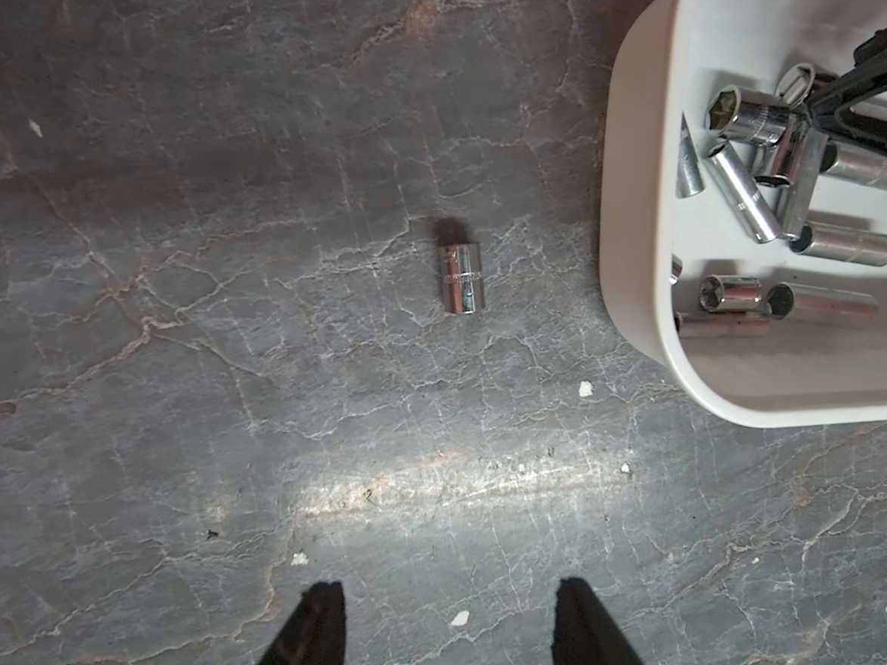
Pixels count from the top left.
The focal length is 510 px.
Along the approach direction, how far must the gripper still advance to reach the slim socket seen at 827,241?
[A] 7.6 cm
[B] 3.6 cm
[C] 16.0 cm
[C]
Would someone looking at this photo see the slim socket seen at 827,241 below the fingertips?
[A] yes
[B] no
[B]
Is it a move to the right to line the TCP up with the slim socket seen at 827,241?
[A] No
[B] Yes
[B]
